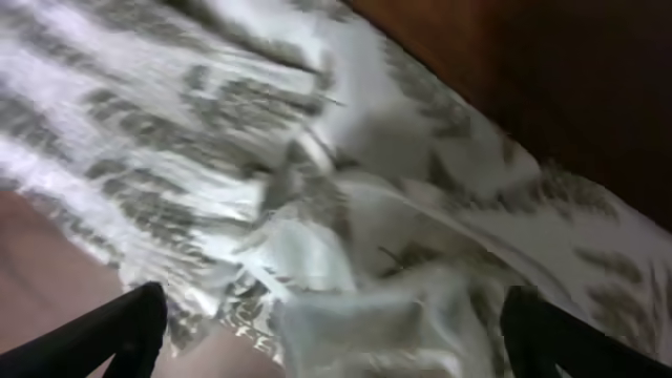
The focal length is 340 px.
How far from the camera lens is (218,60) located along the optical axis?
197 mm

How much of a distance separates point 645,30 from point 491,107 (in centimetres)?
10.9

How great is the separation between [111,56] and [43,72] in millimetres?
38

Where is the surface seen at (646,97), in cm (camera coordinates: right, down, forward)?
(20.8, -6.0, 22.4)

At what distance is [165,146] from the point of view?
0.181 m

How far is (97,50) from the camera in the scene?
195mm

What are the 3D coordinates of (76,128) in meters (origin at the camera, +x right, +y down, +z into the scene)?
(-0.140, -0.032, 0.184)

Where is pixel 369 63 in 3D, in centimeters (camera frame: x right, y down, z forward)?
(2.2, -7.6, 20.9)

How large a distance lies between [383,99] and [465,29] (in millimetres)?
68

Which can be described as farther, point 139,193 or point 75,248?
point 75,248

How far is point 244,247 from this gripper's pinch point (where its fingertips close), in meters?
0.107

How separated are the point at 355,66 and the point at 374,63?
0.014 metres

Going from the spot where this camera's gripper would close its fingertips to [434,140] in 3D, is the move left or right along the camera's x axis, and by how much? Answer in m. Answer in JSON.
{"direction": "right", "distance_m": 0.065}

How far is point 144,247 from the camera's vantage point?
182 mm

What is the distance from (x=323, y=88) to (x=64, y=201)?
0.158 meters

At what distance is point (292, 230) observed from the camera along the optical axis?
0.193 m

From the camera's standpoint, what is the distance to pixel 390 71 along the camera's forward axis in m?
0.212

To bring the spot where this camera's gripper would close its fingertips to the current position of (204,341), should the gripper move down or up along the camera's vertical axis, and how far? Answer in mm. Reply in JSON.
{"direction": "down", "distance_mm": 71}

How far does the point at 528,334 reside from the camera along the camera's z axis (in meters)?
0.083

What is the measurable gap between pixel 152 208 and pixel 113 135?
4.5 centimetres

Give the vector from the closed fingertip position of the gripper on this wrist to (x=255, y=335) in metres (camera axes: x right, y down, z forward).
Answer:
(-0.053, 0.066, 0.137)

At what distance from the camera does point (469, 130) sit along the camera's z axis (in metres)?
0.219

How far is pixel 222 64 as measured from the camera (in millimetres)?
197
